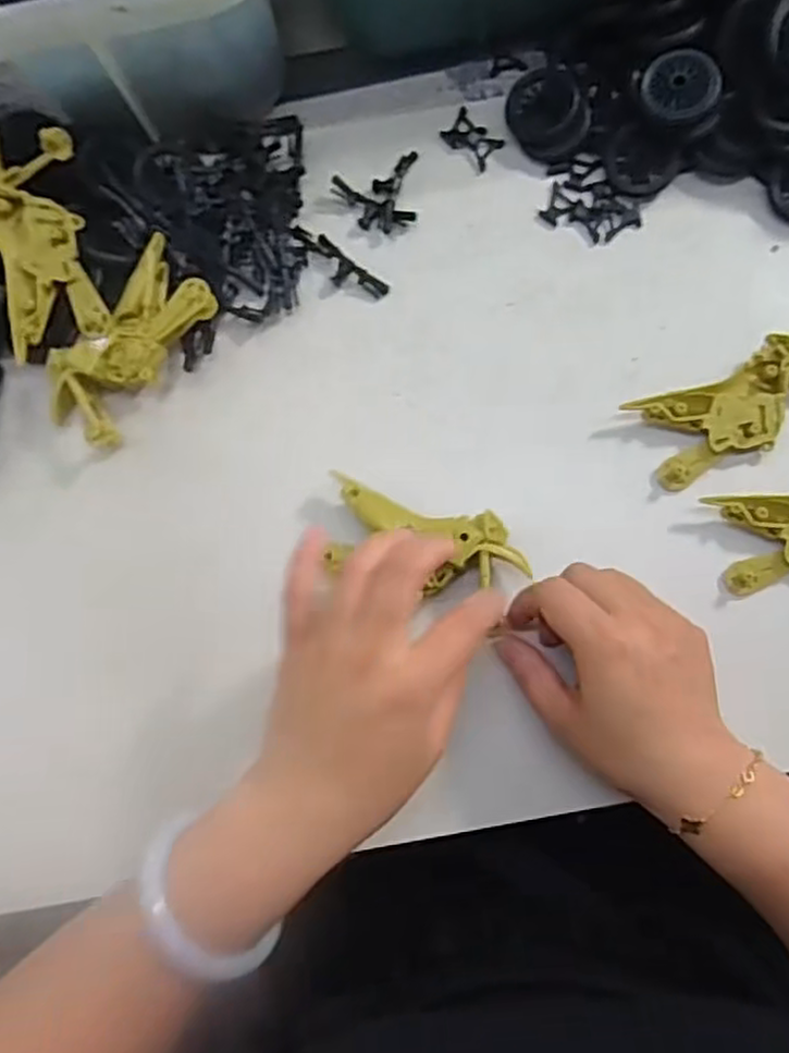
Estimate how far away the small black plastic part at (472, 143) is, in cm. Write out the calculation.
Edges: (440, 131), (486, 167)
Real size ≈ 3.2 cm
Size in pixels = sqrt((486 - 440)^2 + (167 - 131)^2) = 58 px
Focal length ≈ 760 px
Distance = focal length * real size / size in pixels = 760 * 3.2 / 58 = 41.9 cm
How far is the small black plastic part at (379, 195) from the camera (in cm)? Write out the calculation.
Edges: (416, 151), (363, 230)
Real size ≈ 5.0 cm
Size in pixels = sqrt((416 - 363)^2 + (230 - 151)^2) = 95 px
Distance = focal length * real size / size in pixels = 760 * 5.0 / 95 = 40.0 cm
